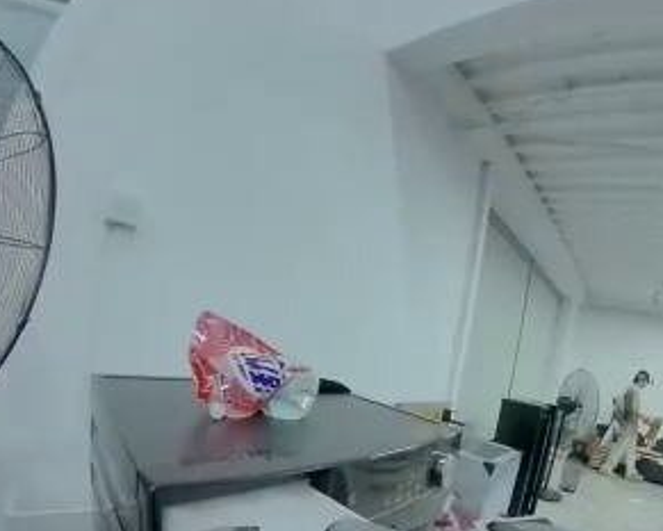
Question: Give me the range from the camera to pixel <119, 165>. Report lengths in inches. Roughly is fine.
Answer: Approx. 37in

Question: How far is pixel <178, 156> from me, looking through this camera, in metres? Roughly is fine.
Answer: Approx. 1.06m

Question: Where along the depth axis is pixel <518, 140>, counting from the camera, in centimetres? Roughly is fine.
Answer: Approx. 239cm

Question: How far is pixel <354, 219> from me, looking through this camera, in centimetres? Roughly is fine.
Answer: Approx. 155cm

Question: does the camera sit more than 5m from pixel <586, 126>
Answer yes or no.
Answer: No

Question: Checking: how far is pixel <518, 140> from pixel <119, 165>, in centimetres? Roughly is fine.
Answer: Approx. 254cm

